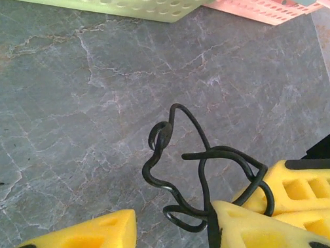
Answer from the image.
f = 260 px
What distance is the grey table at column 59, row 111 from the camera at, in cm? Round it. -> 18 centimetres
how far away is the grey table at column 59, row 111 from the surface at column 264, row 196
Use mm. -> 145 millimetres
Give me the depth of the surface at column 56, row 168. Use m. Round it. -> 0.18 metres
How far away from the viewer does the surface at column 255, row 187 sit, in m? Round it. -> 0.11 metres
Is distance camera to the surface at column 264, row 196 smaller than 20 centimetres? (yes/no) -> yes
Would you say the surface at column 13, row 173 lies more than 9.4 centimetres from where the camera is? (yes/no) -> yes
